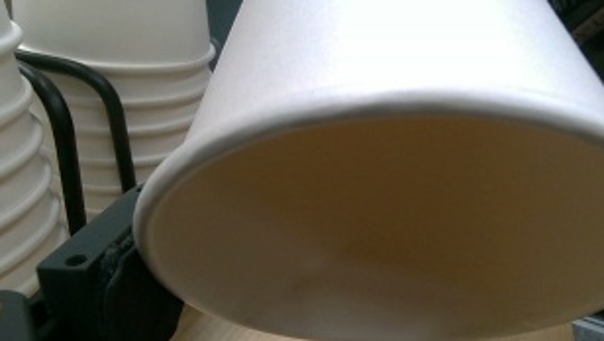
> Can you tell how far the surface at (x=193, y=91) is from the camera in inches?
8.3
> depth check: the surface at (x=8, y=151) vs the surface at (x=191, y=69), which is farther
surface at (x=191, y=69)
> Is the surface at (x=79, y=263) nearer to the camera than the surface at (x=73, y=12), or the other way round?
surface at (x=79, y=263)
